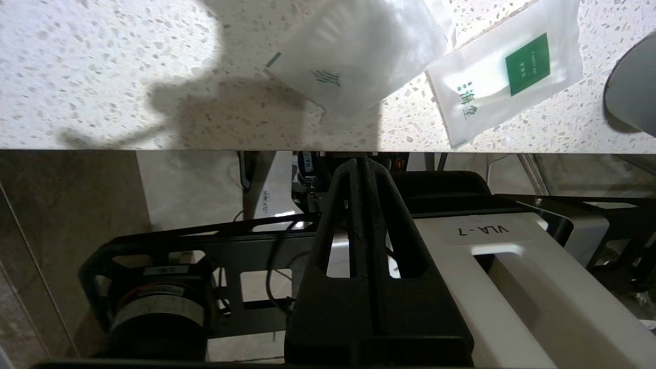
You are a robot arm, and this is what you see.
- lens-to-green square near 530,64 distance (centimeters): 21.3
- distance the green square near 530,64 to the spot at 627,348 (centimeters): 23.1
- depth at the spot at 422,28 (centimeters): 19.5
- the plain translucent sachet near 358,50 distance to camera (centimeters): 18.8
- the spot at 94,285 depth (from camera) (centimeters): 33.8
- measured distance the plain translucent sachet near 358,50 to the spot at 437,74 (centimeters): 5.4
